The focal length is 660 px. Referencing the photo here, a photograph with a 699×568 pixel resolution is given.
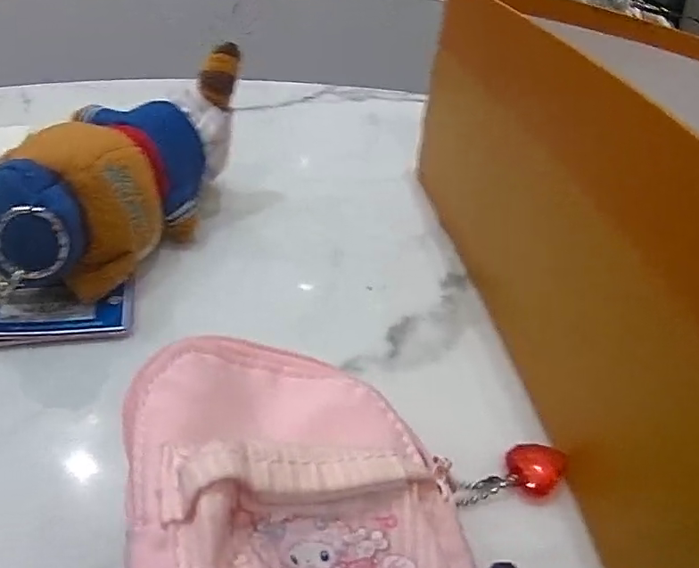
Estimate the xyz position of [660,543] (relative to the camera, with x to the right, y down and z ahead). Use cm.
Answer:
(8.2, 6.4, 15.1)

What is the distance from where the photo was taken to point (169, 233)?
0.290 metres

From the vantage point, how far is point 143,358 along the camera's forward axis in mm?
224

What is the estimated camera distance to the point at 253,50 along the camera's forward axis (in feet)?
5.041

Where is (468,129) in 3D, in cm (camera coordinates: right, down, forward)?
(5.2, -7.0, 29.0)

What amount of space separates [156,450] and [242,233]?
0.190 meters

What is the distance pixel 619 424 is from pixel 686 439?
0.030 metres

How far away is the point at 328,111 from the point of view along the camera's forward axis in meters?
0.437

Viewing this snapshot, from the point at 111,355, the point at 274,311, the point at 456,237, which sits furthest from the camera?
the point at 456,237

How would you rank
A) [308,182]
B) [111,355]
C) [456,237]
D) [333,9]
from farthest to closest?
[333,9]
[308,182]
[456,237]
[111,355]

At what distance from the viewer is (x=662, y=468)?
0.504 feet

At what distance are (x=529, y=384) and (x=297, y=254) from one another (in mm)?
114

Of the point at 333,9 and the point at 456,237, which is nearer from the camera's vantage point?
the point at 456,237

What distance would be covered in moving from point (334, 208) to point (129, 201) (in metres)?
0.113

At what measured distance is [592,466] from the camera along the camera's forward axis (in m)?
0.187

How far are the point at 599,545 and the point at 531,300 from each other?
0.090m

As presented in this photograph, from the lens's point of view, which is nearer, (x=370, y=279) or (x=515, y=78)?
(x=515, y=78)

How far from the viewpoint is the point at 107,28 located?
4.785 ft

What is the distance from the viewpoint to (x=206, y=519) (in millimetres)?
103

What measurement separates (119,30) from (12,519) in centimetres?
153.9

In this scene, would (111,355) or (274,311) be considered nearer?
(111,355)

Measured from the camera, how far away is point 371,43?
154.6 centimetres

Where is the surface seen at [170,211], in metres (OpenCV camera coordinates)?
(-0.073, -0.031, 0.270)
